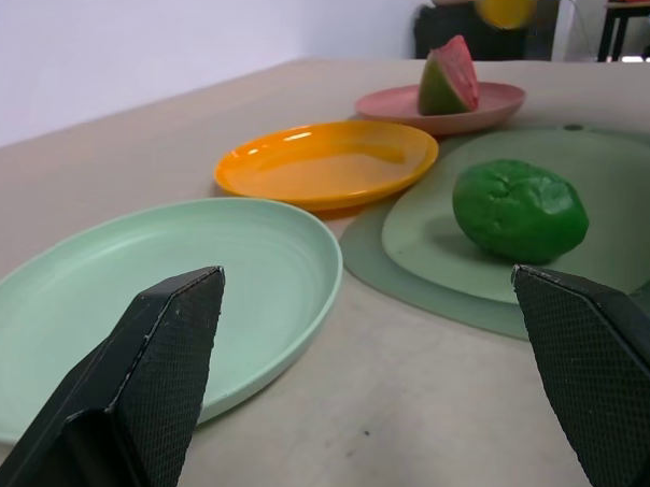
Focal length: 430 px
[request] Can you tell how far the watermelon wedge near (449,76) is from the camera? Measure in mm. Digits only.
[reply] 416
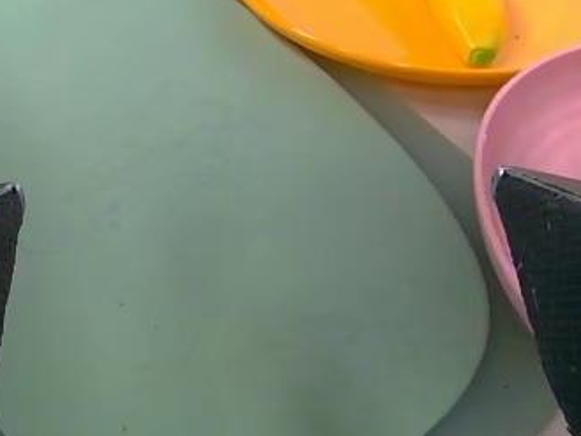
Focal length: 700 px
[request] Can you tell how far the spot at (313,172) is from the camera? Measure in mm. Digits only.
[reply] 252
